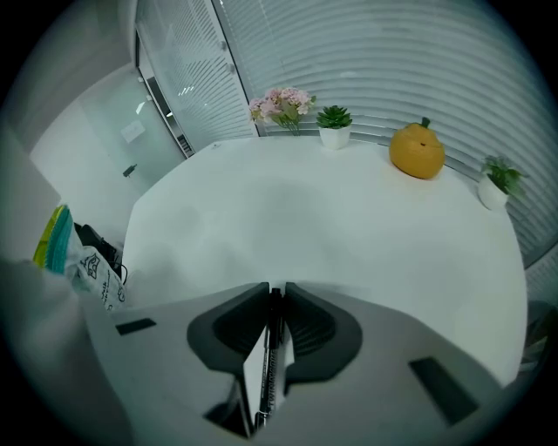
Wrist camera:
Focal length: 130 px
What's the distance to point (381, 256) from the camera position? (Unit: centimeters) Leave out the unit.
10.4

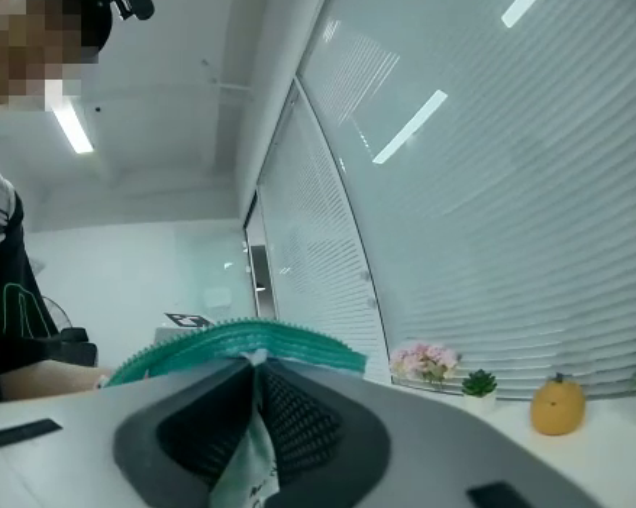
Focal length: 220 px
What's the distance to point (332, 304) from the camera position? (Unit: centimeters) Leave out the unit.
98.6

